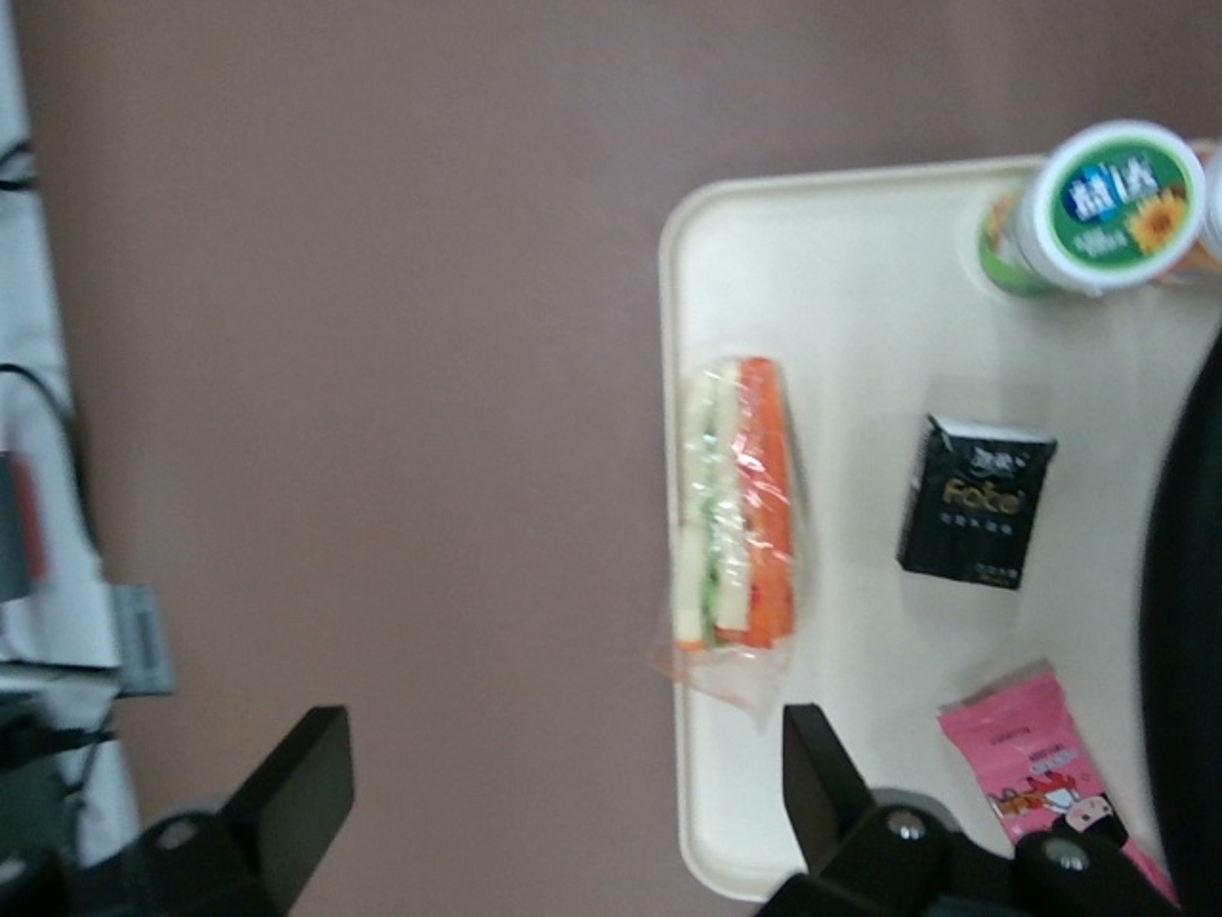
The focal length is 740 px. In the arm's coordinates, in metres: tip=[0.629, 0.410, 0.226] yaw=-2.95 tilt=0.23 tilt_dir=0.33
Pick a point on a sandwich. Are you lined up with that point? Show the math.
Sandwich: pixel (736, 516)
Where the gripper would land: (704, 492)
Gap right in the picture ≈ 0.017 m
Gap up in the picture ≈ -0.010 m
Picture right, in the arm's axes = (cos(yaw), sin(yaw)) = (cos(-2.95), sin(-2.95)) = (-0.982, -0.190)
Picture up, in the arm's axes = (-sin(yaw), cos(yaw)) = (0.190, -0.982)
Move = gap right · picture right + gap up · picture up = 0.017 · (-0.982, -0.190) + (-0.010) · (0.190, -0.982) = (-0.019, 0.007) m
Goal = tip + move = (0.629, 0.410) + (-0.019, 0.007) = (0.610, 0.417) m
Length of the move = √((-0.019)² + 0.007²) = 0.02025 m
Lined up (within 0.02 m)? 0.02025 ≥ 0.02, so no
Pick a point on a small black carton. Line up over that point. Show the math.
Small black carton: pixel (978, 501)
Where the gripper would land: (704, 492)
Gap right in the picture ≈ 0.126 m
Gap up in the picture ≈ 0.003 m
Picture right, in the arm's axes = (cos(yaw), sin(yaw)) = (cos(-2.95), sin(-2.95)) = (-0.982, -0.190)
Picture up, in the arm's axes = (-sin(yaw), cos(yaw)) = (0.190, -0.982)
Move = gap right · picture right + gap up · picture up = 0.126 · (-0.982, -0.190) + 0.003 · (0.190, -0.982) = (-0.123, -0.027) m
Goal = tip + move = (0.629, 0.410) + (-0.123, -0.027) = (0.506, 0.383) m
Length of the move = √((-0.123)² + (-0.027)²) = 0.126 m
Lined up to begin with (within 0.02 m)? 0.126 ≥ 0.02, so no
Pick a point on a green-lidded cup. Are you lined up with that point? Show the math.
Green-lidded cup: pixel (1091, 205)
Where the gripper would land: (704, 492)
Gap right in the picture ≈ 0.145 m
Gap up in the picture ≈ 0.122 m
Picture right, in the arm's axes = (cos(yaw), sin(yaw)) = (cos(-2.95), sin(-2.95)) = (-0.982, -0.190)
Picture up, in the arm's axes = (-sin(yaw), cos(yaw)) = (0.190, -0.982)
Move = gap right · picture right + gap up · picture up = 0.145 · (-0.982, -0.190) + 0.122 · (0.190, -0.982) = (-0.119, -0.147) m
Goal = tip + move = (0.629, 0.410) + (-0.119, -0.147) = (0.510, 0.263) m
Length of the move = √((-0.119)² + (-0.147)²) = 0.189 m
Lined up (within 0.02 m)? 0.189 ≥ 0.02, so no
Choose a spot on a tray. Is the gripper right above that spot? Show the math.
Tray: pixel (860, 247)
Where the gripper would land: (704, 492)
Gap right in the picture ≈ 0.074 m
Gap up in the picture ≈ 0.119 m
Picture right, in the arm's axes = (cos(yaw), sin(yaw)) = (cos(-2.95), sin(-2.95)) = (-0.982, -0.190)
Picture up, in the arm's axes = (-sin(yaw), cos(yaw)) = (0.190, -0.982)
Move = gap right · picture right + gap up · picture up = 0.074 · (-0.982, -0.190) + 0.119 · (0.190, -0.982) = (-0.050, -0.131) m
Goal = tip + move = (0.629, 0.410) + (-0.050, -0.131) = (0.579, 0.279) m
Length of the move = √((-0.050)² + (-0.131)²) = 0.140 m
Lined up (within 0.02 m)? 0.140 ≥ 0.02, so no
